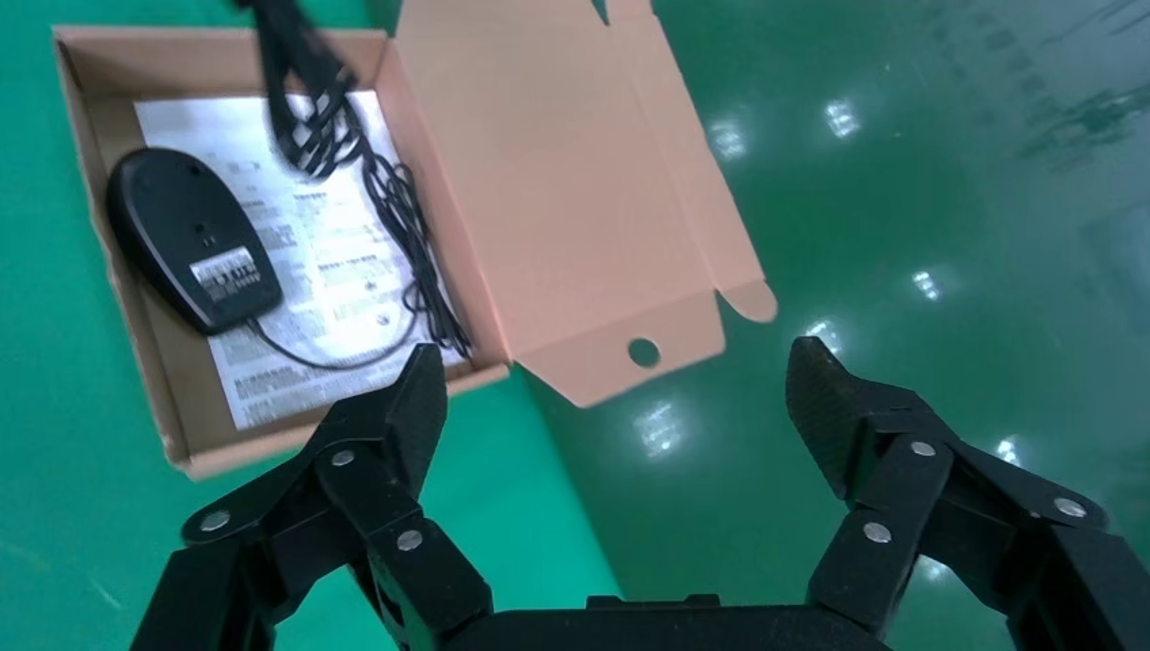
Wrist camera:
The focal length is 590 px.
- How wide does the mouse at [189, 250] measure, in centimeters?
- 6 centimeters.
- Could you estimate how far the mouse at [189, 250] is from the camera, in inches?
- 13 inches.
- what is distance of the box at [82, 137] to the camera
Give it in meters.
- 0.32 meters.
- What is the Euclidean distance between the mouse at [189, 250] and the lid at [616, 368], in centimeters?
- 26 centimeters.
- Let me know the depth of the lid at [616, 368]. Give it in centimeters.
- 40 centimeters.
